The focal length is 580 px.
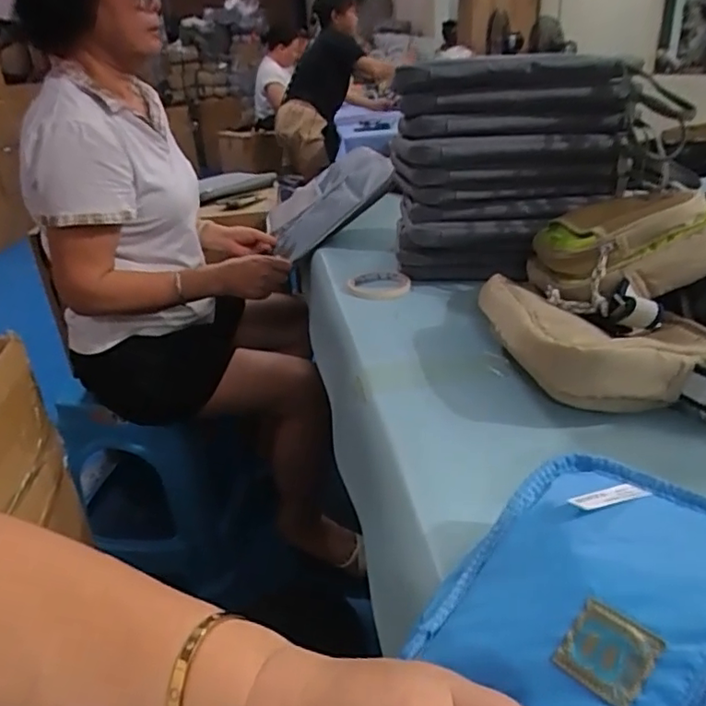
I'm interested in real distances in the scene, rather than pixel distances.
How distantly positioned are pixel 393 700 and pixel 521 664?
0.078m

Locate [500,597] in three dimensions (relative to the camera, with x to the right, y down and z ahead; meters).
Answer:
(0.077, 0.127, 0.302)

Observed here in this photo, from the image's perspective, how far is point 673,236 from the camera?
1.724ft

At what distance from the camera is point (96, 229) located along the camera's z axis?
0.875m

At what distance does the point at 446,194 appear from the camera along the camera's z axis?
0.728m

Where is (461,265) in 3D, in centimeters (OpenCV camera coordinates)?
(15.2, -12.2, 81.6)

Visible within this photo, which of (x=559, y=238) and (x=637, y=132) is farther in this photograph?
(x=637, y=132)

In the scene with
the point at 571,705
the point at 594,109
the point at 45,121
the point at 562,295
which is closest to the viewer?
the point at 571,705

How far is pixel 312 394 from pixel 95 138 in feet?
1.778

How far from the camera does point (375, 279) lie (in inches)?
33.09

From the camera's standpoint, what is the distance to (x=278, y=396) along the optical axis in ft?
3.551

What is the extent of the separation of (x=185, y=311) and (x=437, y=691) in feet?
3.046

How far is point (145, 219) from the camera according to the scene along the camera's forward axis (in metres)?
0.959

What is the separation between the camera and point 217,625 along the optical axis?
27.5 cm

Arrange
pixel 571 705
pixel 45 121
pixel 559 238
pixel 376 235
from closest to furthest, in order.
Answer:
pixel 571 705, pixel 559 238, pixel 45 121, pixel 376 235

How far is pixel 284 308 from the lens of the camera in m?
1.380

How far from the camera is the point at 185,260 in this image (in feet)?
3.456

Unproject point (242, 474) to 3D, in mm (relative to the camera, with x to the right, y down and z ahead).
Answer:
(-226, 248, 1190)

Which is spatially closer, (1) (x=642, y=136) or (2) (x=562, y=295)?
(2) (x=562, y=295)

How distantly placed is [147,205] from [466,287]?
1.744 ft

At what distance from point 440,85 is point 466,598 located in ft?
1.861

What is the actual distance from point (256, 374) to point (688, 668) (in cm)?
91.3
